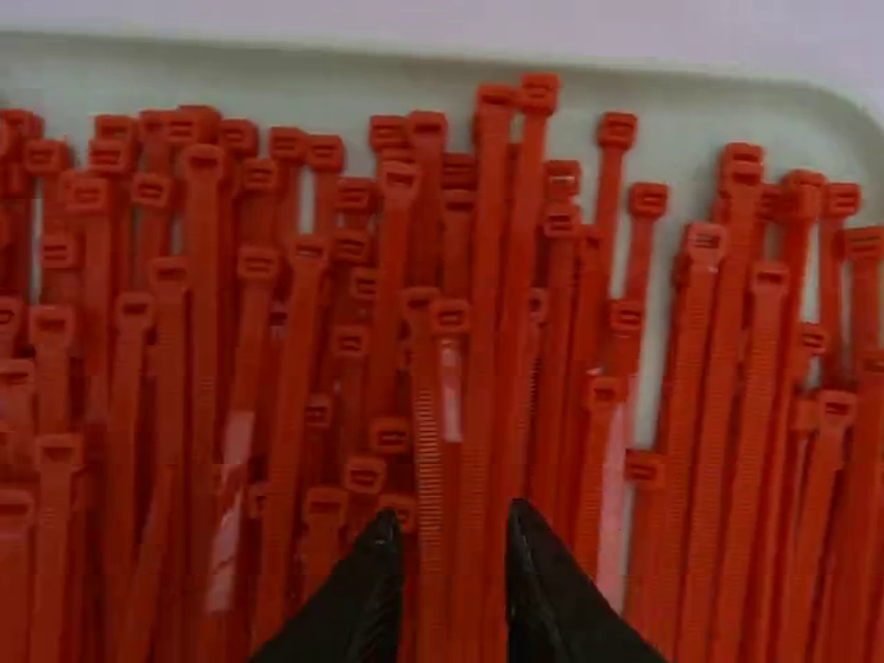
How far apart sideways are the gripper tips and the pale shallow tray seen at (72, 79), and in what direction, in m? 0.094 meters to the left to line up with the pale shallow tray seen at (72, 79).
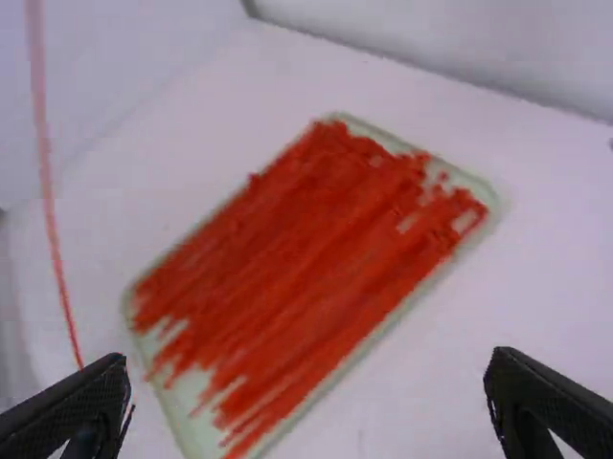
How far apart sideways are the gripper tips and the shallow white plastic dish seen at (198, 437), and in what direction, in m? 0.099 meters to the left to line up with the shallow white plastic dish seen at (198, 437).
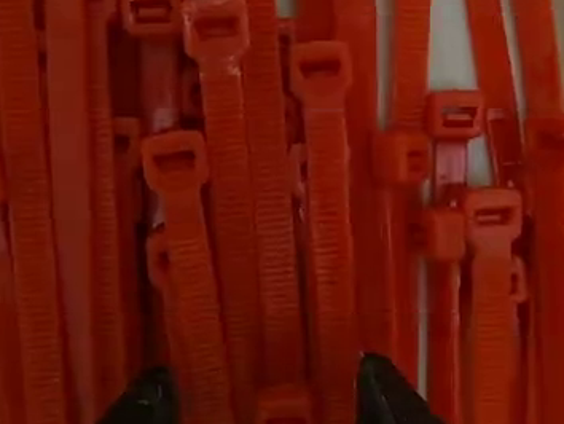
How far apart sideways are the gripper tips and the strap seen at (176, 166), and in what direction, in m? 0.014 meters to the left to line up with the strap seen at (176, 166).
